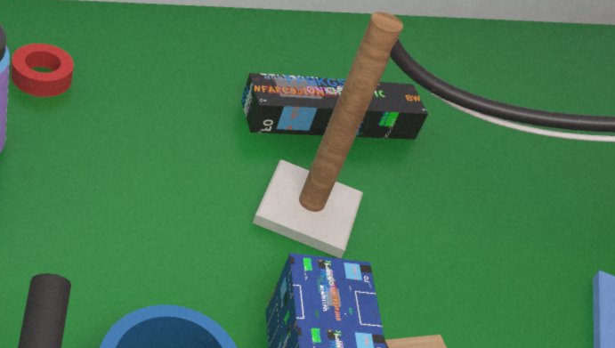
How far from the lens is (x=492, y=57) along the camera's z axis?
103.0 centimetres

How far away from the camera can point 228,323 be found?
63.4 cm

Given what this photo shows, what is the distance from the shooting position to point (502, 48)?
3.454ft

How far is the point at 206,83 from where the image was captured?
835 mm

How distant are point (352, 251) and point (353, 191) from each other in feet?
0.20

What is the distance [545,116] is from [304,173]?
0.757ft

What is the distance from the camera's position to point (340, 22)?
989 mm

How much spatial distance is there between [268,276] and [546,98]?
0.48 metres

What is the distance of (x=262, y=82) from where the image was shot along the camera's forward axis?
0.80m

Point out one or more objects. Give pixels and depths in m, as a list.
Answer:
- box (317, 104): 0.800 m

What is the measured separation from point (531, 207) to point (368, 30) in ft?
1.07

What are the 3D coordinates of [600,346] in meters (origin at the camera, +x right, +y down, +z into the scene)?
(0.249, 0.147, 0.712)

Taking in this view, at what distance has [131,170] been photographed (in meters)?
0.72

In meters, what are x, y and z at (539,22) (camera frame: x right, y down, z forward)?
(0.314, -0.205, 1.131)

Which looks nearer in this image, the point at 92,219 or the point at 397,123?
the point at 92,219

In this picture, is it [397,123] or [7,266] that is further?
[397,123]

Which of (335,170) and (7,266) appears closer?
(7,266)

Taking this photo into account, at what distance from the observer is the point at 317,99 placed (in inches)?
31.74
